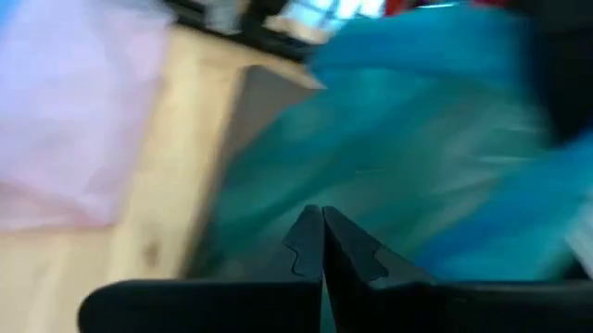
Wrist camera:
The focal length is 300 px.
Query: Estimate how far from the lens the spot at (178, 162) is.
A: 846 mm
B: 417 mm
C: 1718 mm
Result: B: 417 mm
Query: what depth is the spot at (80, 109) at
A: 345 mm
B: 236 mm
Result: A: 345 mm
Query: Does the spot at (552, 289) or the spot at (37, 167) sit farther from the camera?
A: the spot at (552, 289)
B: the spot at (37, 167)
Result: B: the spot at (37, 167)
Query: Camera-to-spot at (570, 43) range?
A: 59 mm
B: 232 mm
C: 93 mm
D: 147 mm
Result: C: 93 mm
